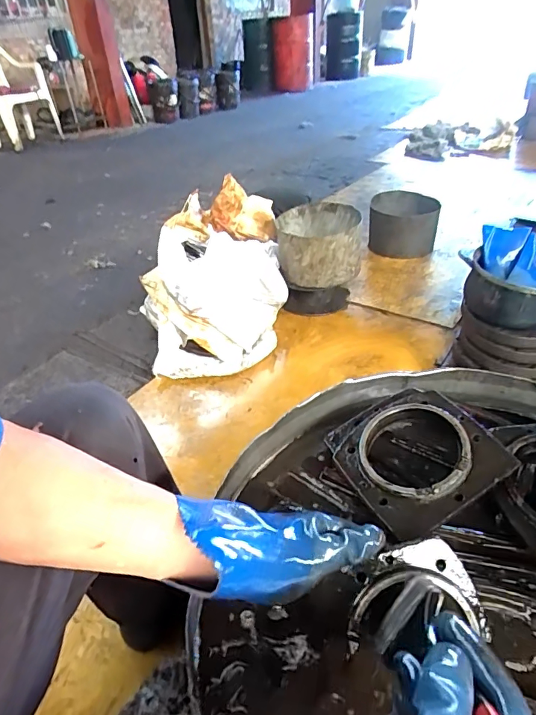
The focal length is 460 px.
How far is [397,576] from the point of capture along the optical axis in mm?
422

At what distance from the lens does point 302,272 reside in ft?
4.92

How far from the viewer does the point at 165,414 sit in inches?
49.27

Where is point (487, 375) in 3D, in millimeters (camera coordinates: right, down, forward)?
(305, 25, 635)

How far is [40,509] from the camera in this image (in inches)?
13.92

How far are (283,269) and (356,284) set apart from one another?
36.2cm

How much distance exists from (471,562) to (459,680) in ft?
0.69

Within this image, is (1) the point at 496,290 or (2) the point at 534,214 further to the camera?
(2) the point at 534,214

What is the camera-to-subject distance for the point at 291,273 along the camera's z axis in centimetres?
154.4

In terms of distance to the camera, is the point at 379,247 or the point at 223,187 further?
the point at 379,247

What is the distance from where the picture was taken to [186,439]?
1.20 metres

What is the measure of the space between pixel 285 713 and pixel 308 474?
247mm

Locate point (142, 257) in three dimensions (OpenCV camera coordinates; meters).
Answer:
(-0.571, -0.453, 2.080)

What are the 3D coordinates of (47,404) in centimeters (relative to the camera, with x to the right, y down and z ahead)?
(-22.0, 4.7, 45.8)

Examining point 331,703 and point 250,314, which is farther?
point 250,314

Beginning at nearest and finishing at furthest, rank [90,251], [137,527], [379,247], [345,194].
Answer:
[137,527] < [379,247] < [90,251] < [345,194]

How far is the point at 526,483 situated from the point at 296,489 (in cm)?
27.1

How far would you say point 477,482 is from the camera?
47.4 cm

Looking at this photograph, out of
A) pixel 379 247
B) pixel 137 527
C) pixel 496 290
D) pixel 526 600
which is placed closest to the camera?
pixel 137 527

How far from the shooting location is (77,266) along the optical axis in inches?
81.57

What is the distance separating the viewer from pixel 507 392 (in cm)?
63.0

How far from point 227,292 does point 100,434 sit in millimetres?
1025

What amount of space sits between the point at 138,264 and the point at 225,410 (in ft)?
3.45
